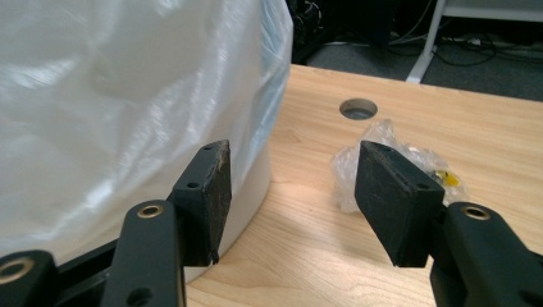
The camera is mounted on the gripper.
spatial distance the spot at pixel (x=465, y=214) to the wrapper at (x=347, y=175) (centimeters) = 15.4
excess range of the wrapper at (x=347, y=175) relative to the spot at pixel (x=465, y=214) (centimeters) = 15.4
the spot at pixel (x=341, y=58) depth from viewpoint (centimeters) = 174.5
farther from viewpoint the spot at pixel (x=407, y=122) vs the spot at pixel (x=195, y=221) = spot at pixel (x=407, y=122)
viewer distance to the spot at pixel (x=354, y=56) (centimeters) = 173.9
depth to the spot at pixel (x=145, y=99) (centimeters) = 11.5
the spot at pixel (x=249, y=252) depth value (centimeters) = 25.6
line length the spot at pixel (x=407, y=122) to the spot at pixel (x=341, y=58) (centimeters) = 152.8
